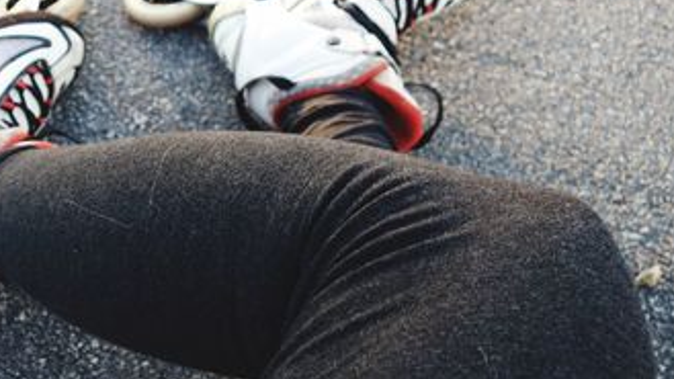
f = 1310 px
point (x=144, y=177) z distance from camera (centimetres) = 82
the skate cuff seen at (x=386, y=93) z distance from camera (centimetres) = 99
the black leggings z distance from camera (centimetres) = 77
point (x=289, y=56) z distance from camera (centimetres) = 104
